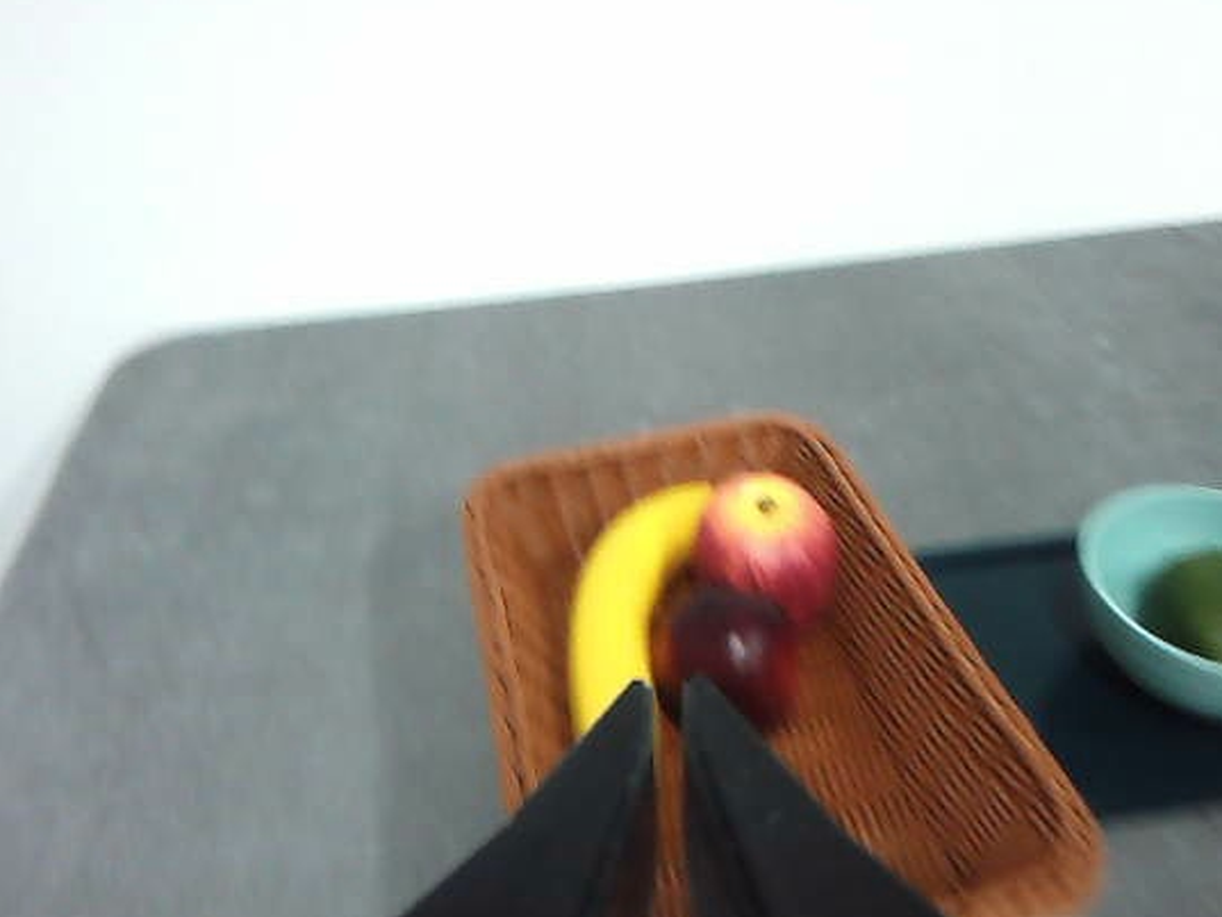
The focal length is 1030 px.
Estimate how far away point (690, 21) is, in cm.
71.6
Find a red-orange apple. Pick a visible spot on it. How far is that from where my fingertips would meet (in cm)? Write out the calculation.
Where the fingertips would meet: at (678, 708), depth ≈ 12.3 cm
Red-orange apple: at (768, 538), depth ≈ 46.7 cm
Forward = object depth - fingertip depth = 46.7 - 12.3 = 34.4 cm
Right of the fingertips ≈ 4.3 cm
Down from the fingertips ≈ 0.6 cm
Straight-line distance = √(forward² + right² + down²) = √(34.4² + 4.3² + 0.6²) = 34.7 cm
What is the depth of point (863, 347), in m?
0.742
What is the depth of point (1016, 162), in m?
0.829
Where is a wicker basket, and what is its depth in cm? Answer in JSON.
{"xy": [909, 738], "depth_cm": 44.1}
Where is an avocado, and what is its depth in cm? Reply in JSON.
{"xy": [1207, 601], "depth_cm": 46.8}
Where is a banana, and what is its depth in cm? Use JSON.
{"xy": [645, 540], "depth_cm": 50.3}
